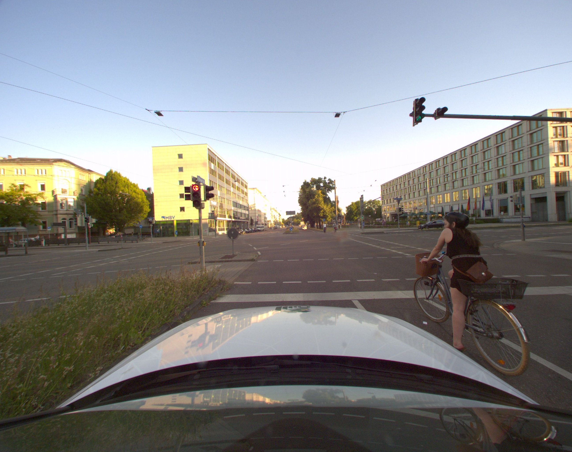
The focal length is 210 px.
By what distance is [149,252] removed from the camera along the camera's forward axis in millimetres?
16619

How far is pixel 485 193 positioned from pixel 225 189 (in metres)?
69.9

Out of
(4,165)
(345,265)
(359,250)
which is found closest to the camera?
(345,265)

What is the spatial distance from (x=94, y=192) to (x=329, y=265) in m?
56.3

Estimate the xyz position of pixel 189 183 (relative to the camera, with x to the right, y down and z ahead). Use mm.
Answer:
(-25198, -10273, 53462)

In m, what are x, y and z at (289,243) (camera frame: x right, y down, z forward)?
(-0.07, 1.58, 18.56)

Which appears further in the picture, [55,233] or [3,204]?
[55,233]

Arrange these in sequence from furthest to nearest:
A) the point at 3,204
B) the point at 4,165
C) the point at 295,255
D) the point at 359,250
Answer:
the point at 4,165 → the point at 3,204 → the point at 359,250 → the point at 295,255

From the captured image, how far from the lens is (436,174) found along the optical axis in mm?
78151

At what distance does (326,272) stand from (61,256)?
21.6 metres

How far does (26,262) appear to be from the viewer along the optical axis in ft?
48.2

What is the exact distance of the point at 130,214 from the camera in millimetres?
48903

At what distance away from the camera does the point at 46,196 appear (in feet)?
144

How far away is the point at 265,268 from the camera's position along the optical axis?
26.3 ft

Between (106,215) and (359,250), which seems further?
(106,215)

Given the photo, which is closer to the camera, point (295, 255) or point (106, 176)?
point (295, 255)

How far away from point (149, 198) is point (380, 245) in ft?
279

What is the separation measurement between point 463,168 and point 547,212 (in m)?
23.7

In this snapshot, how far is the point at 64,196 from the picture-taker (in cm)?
4427

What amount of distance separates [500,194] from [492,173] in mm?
6271

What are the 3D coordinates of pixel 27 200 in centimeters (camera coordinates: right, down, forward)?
(-4859, -442, 3966)

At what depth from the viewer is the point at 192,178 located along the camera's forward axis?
769 cm

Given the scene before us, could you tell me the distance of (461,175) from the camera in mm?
66695
